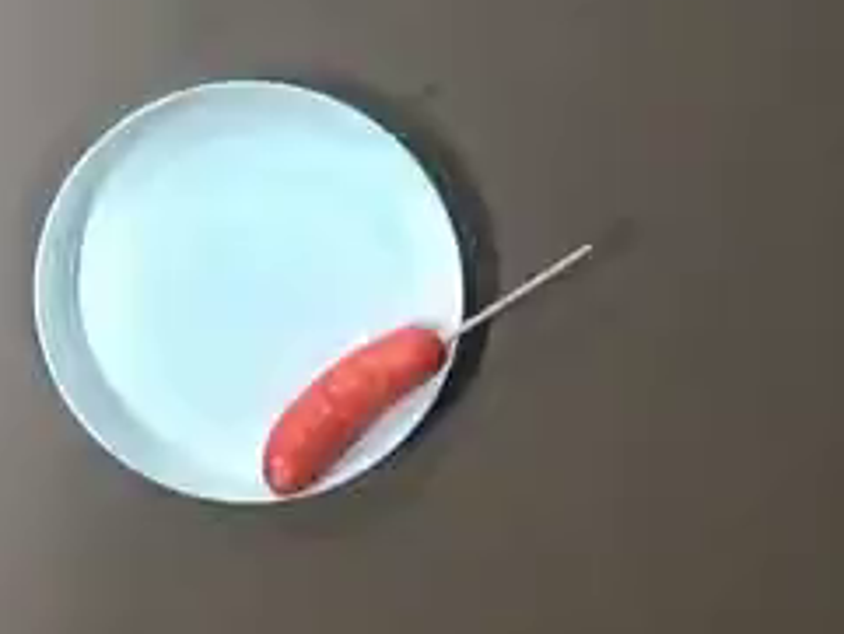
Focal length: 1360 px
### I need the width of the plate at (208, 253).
18.2 centimeters

